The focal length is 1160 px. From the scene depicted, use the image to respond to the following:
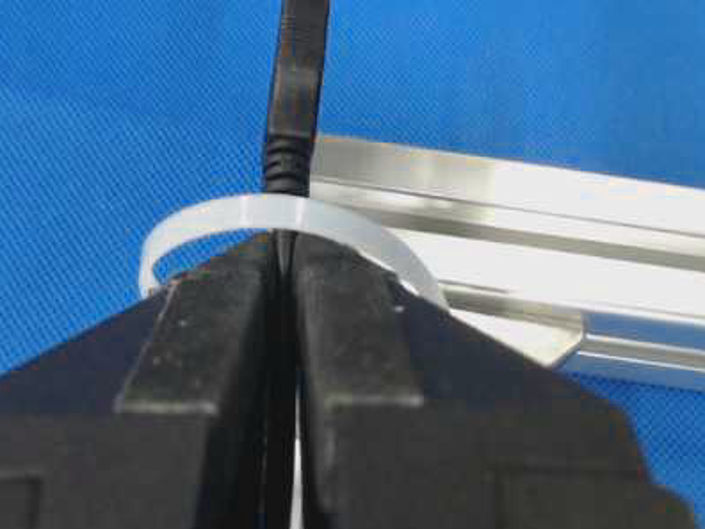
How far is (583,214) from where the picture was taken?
0.206m

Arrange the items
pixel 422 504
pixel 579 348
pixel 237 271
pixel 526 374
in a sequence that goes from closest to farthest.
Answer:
pixel 422 504
pixel 526 374
pixel 237 271
pixel 579 348

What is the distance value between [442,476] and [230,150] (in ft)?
0.518

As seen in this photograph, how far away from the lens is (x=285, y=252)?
0.506 feet

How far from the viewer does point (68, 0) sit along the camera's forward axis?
24.4cm

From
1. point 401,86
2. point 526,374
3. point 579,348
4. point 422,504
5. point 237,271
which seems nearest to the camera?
point 422,504

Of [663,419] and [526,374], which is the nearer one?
[526,374]

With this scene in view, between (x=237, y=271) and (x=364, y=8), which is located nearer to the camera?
(x=237, y=271)

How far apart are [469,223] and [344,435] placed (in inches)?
4.80

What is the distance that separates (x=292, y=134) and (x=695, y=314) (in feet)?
0.269

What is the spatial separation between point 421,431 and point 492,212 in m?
0.122

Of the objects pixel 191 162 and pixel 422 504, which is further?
pixel 191 162

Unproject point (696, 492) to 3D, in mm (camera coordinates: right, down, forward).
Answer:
(62, 41, 216)

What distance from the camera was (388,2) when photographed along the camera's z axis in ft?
0.834

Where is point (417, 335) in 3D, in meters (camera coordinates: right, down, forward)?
(0.006, 0.007, 0.109)

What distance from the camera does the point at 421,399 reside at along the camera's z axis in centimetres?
9.3

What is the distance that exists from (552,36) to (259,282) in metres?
0.145

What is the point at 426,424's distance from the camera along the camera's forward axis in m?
0.086

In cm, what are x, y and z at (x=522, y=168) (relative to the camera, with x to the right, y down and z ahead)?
(3.0, -1.7, 20.8)

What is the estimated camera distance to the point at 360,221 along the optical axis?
0.519 feet

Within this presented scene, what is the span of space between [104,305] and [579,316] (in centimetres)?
8.5

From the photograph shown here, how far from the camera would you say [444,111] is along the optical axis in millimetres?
243

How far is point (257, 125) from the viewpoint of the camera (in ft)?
0.770
